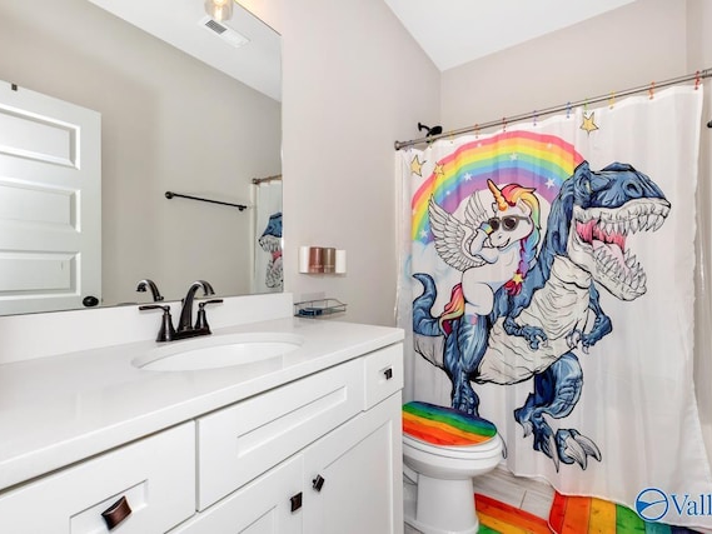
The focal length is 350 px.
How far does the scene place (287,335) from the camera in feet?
3.62

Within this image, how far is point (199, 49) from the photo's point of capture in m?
1.20

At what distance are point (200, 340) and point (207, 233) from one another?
39 centimetres

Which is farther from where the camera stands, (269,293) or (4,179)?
(269,293)

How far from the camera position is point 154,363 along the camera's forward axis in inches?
36.2

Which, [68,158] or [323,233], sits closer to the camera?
[68,158]

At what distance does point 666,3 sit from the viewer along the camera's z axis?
6.00 feet

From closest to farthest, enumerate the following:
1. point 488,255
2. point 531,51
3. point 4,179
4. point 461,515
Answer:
1. point 4,179
2. point 461,515
3. point 488,255
4. point 531,51

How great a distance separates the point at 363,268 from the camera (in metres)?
1.84

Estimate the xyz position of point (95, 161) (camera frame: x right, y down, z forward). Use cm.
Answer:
(-69, -28, 96)

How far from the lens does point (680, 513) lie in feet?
4.52

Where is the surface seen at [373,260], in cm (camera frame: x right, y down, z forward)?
(10, -3, 192)

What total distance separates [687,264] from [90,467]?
1.90 m

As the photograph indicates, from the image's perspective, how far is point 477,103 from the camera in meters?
2.43

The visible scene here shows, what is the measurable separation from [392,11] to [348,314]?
1.78 metres

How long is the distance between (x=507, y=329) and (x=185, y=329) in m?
1.42

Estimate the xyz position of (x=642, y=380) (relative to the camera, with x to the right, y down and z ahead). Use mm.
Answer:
(1185, 470, 1429)

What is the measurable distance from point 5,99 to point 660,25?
2792 millimetres

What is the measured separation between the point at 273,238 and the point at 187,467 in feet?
3.00

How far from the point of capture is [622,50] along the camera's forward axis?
196 centimetres

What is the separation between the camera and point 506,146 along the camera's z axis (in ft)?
5.65

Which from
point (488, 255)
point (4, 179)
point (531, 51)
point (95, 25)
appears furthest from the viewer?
point (531, 51)

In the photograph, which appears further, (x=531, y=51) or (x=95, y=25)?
(x=531, y=51)
